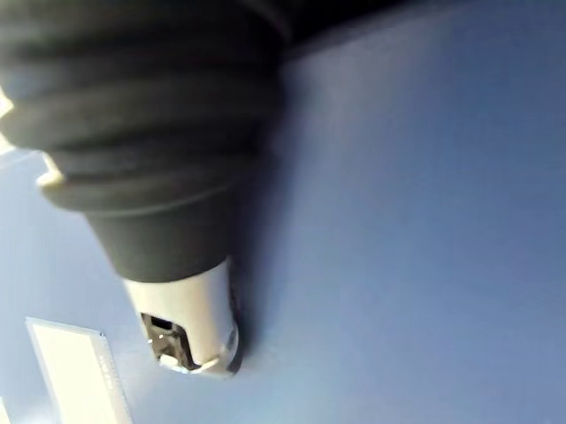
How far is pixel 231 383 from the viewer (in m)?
0.10

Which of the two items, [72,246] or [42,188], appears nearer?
[42,188]

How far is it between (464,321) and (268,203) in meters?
0.06

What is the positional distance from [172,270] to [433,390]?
0.08 meters

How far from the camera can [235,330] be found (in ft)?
0.30

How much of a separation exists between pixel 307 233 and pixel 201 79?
48 millimetres

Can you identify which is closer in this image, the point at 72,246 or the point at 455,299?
the point at 455,299

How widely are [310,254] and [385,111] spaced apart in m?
0.04

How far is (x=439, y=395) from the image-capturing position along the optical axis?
7.3cm

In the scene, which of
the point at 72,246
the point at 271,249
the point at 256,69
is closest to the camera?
the point at 256,69

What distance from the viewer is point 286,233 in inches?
3.21

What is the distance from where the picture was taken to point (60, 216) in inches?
5.06

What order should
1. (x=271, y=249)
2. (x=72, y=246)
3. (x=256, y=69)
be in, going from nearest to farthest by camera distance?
(x=256, y=69)
(x=271, y=249)
(x=72, y=246)

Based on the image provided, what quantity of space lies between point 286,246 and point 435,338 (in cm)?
4.7

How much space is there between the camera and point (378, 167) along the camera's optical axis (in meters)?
0.07

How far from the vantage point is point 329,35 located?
0.07m

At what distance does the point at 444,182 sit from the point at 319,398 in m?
0.08

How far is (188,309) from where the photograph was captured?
0.260ft

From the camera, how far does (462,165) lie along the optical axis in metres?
0.06

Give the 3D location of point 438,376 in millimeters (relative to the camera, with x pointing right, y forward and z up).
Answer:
(44, 72, -42)

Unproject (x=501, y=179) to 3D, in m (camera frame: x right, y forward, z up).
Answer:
(0.051, 0.059, 0.010)

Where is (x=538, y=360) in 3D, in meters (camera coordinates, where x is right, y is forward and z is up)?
(0.063, 0.062, -0.033)
